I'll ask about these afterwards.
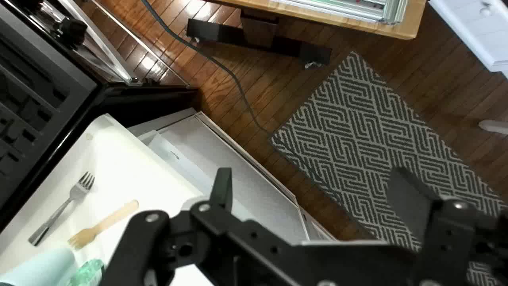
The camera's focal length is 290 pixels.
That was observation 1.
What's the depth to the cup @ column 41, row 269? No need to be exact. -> 48 cm.
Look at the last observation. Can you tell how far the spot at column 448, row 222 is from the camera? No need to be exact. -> 10 cm.
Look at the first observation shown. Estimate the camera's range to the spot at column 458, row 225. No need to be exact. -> 10 cm.
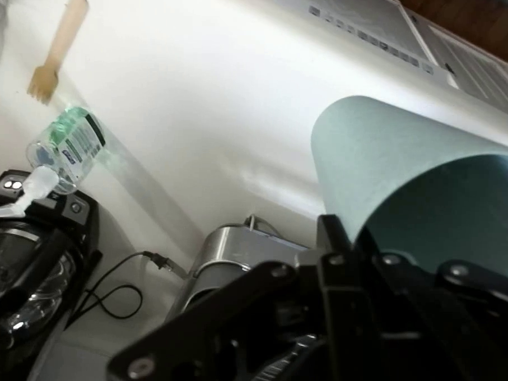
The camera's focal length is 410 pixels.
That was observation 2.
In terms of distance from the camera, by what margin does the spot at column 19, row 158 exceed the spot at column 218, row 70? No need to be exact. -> 12 cm.
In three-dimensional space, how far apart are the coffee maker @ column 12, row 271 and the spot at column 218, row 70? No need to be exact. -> 37 cm.
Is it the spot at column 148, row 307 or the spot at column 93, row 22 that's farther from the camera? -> The spot at column 148, row 307.
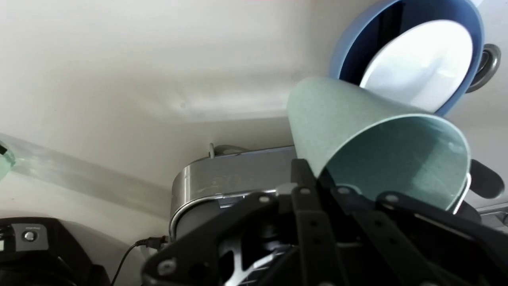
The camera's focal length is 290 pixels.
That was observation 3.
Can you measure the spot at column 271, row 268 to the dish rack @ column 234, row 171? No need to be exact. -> 23 cm.
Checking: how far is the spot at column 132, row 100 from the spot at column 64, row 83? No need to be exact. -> 7 cm.
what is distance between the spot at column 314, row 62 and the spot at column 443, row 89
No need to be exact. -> 17 cm.
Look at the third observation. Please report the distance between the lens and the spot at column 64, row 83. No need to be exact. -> 31 cm.
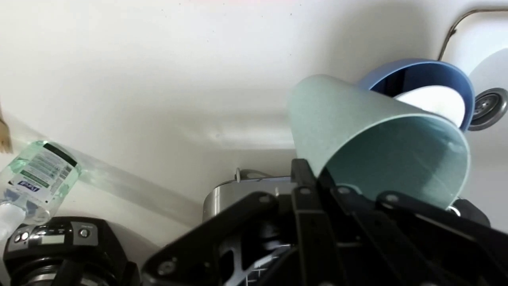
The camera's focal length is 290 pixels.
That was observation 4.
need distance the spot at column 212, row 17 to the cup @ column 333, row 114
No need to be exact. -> 24 cm.
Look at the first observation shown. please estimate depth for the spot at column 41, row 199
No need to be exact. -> 54 cm.
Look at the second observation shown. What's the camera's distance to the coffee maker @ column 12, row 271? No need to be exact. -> 54 cm.
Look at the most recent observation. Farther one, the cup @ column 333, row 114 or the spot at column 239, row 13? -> The spot at column 239, row 13.
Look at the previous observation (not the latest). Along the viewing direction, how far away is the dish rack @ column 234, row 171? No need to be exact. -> 32 cm.
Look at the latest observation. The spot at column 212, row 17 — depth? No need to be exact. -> 35 cm.
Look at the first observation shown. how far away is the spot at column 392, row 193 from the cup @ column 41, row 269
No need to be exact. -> 57 cm.
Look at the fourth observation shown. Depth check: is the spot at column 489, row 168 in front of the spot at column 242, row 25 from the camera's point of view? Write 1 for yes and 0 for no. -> 0
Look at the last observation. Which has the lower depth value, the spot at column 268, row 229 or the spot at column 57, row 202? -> The spot at column 268, row 229.
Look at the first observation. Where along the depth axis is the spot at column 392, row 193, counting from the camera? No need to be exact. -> 16 cm.
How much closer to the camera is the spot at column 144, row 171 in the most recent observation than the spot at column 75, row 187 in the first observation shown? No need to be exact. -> 8 cm.
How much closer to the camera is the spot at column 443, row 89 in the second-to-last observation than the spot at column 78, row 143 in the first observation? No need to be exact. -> 15 cm.
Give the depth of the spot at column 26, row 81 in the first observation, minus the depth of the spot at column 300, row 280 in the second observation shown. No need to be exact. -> 38 cm.
